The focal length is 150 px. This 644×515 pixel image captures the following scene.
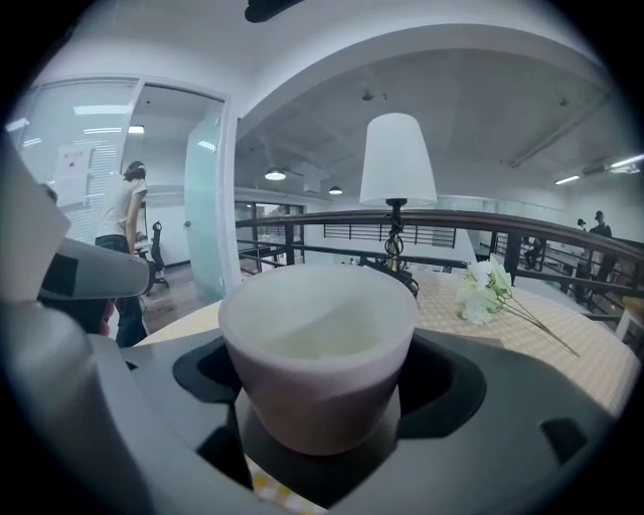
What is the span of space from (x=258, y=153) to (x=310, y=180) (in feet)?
5.602

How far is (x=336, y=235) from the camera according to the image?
660.0 cm

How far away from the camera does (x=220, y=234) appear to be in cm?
131.5

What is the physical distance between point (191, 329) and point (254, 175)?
204.04 inches

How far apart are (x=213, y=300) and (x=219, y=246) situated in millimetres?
838

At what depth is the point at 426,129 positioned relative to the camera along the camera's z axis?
231.4 centimetres

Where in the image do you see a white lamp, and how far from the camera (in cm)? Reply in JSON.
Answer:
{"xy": [398, 162], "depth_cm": 21.6}

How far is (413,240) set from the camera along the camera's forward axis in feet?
15.150

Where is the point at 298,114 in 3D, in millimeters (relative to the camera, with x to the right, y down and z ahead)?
(-440, -2710, 2278)

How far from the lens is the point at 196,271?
1741mm

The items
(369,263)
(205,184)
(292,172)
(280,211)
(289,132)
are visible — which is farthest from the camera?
(280,211)

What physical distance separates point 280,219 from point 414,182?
1.037 meters

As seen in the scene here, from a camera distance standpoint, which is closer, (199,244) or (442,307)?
(442,307)

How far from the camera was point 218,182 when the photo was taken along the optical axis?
47.66 inches

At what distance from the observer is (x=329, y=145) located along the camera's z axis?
344.2cm

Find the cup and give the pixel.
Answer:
(318, 352)

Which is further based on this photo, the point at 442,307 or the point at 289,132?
the point at 289,132

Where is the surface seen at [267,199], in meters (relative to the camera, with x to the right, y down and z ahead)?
(-1.804, -1.841, 4.736)

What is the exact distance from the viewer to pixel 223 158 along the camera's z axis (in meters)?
1.191
